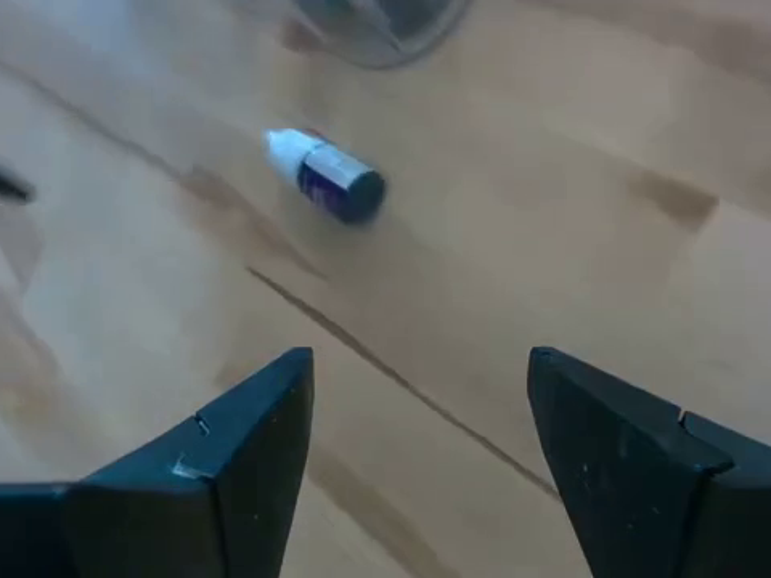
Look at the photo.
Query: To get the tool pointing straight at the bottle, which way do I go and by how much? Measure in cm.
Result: left 2.4 / up 2.9
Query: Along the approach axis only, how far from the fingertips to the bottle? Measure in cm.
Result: 6.4
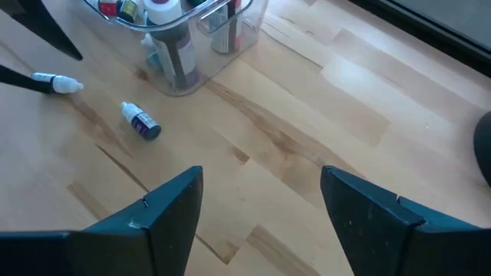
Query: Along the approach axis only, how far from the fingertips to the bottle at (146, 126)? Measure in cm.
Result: 12.9
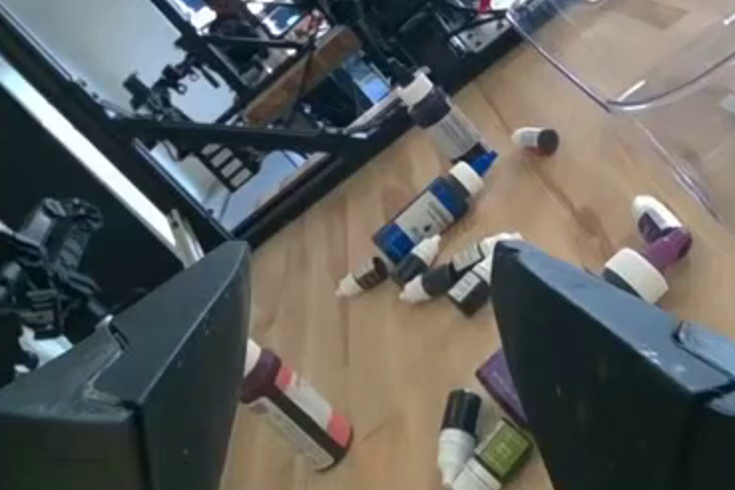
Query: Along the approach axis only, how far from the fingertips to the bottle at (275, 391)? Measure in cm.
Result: 20.9
